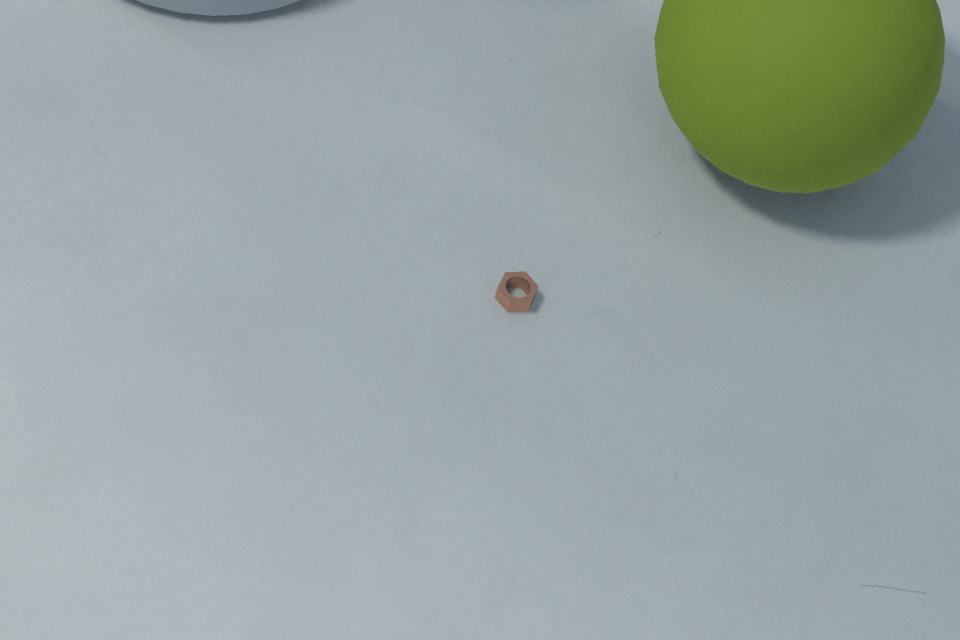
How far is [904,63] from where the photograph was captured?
967mm

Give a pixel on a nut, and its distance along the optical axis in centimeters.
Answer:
(519, 283), 97.9 centimeters

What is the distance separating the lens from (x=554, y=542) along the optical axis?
3.080 ft

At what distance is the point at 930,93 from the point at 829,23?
40 millimetres

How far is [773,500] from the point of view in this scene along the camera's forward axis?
3.140ft

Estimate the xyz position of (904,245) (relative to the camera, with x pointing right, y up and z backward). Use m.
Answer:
(0.116, 0.020, -1.010)

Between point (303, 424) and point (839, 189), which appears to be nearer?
point (303, 424)

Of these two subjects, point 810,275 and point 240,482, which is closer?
point 240,482

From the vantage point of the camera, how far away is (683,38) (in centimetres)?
97.4

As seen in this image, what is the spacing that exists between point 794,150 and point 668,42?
0.148 feet

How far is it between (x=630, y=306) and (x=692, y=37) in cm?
7.3

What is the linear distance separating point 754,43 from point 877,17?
1.30 inches

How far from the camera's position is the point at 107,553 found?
91.5 cm

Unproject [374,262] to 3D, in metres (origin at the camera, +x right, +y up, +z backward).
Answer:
(-0.028, 0.015, -0.977)

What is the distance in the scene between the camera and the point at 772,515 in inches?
37.58

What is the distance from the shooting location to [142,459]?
93.2 cm

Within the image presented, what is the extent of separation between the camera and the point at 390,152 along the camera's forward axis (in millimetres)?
998
